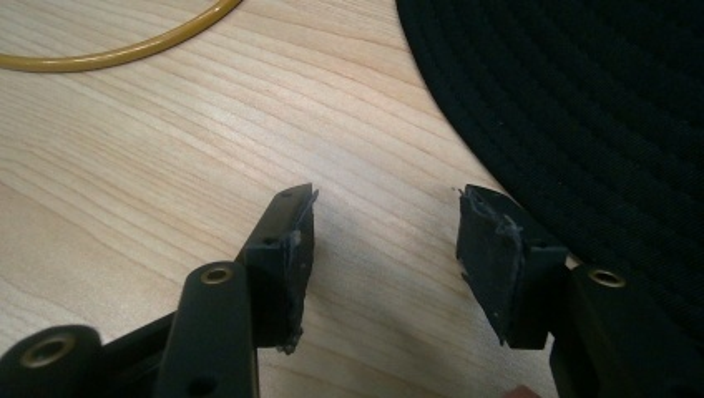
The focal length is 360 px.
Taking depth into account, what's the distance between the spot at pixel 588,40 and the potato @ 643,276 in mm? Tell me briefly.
I can't spot any potato.

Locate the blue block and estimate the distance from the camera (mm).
I can't spot any blue block.

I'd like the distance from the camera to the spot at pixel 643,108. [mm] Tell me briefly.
From where the picture was taken, the spot at pixel 643,108 is about 104 millimeters away.

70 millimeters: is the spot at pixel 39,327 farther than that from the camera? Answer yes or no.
yes

